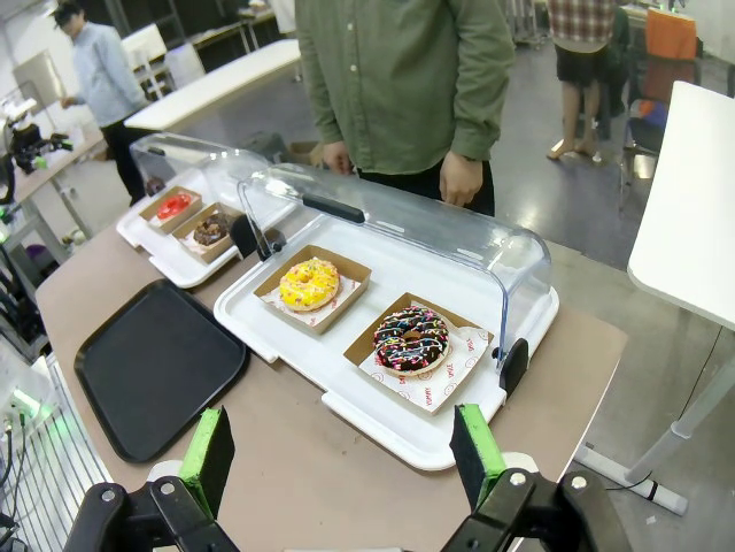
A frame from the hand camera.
<question>Tell me the distance from the viewpoint to the yellow-iced donut located at <308, 284>.</question>
<answer>around 61.2 cm</answer>
<question>Depth reading at the surface at <450, 223>?</question>
<answer>around 42.8 cm</answer>
<question>Checking: how far is the surface at <555, 154> from my camera right now?</question>
<answer>around 235.4 cm</answer>
